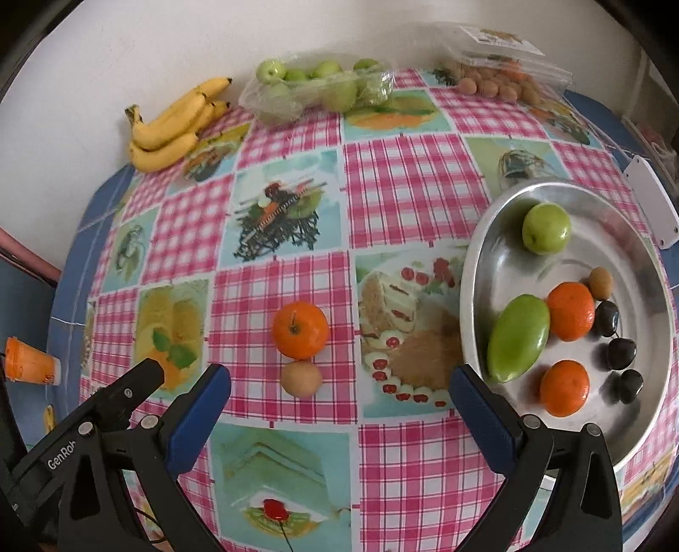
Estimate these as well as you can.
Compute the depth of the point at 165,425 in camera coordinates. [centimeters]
6.2 centimeters

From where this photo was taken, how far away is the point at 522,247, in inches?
6.4 inches

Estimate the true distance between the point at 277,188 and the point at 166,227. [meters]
0.156 meters

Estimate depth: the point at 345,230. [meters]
0.205 meters

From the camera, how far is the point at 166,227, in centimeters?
26.4 centimeters

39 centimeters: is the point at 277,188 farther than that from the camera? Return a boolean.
false

